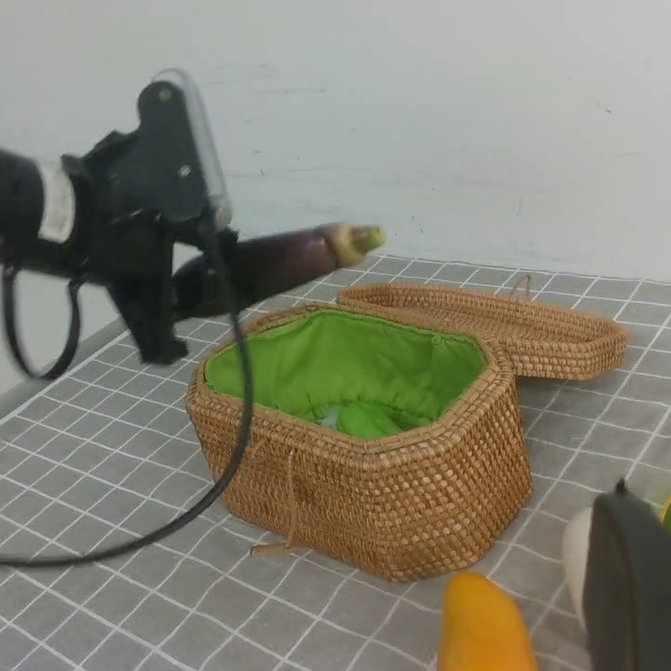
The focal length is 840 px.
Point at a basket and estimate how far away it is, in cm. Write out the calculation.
Pixel: (401, 499)
Endpoints: (252, 425), (528, 461)
Span in the image = sqrt((528 - 252)^2 + (461 - 425)^2) = 278 px
True span: about 20.6 cm
Depth = focal length * true span / span in the image = 840 * 20.6 / 278 = 62.2 cm
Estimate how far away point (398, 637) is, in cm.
58.1
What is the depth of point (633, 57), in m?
0.773
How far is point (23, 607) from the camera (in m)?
0.706
